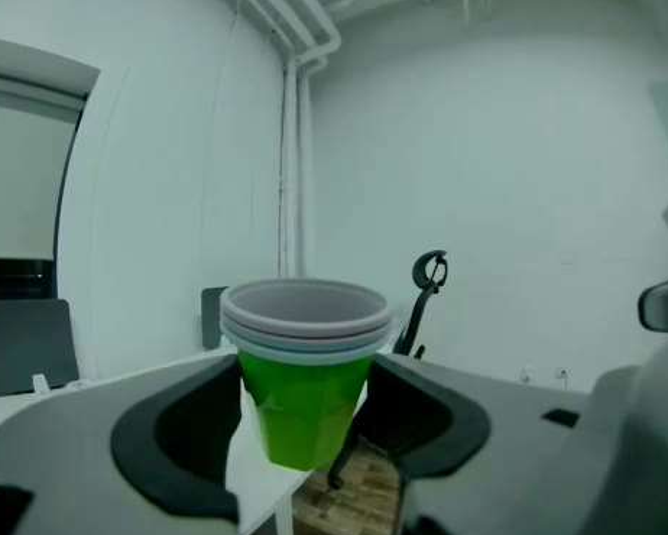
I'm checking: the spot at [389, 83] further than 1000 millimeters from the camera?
yes

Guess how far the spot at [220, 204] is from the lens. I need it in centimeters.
That's 90.6 centimeters.

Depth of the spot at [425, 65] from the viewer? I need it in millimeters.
Estimated at 1241 millimeters.

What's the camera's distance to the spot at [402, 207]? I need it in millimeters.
Around 1402 millimeters.

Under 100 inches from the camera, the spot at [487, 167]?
yes

